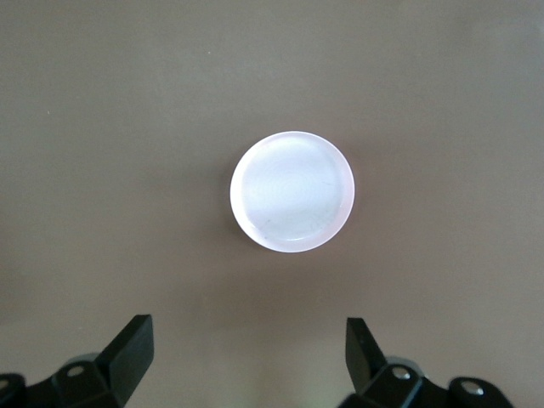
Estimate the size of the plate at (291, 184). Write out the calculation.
True span ~ 18.4 cm
Edges: (230, 191), (354, 191)
Span in pixels = 354 - 230 = 124 px
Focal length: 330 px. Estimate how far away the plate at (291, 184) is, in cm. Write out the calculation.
Distance = focal length * true span / span in pixels = 330 * 18.4 / 124 = 49.0 cm
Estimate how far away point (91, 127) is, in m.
0.465
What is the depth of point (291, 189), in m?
0.503
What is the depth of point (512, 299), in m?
0.580
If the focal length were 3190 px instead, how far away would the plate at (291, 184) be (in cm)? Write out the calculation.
Distance = focal length * true span / span in pixels = 3190 * 18.4 / 124 = 473.4 cm
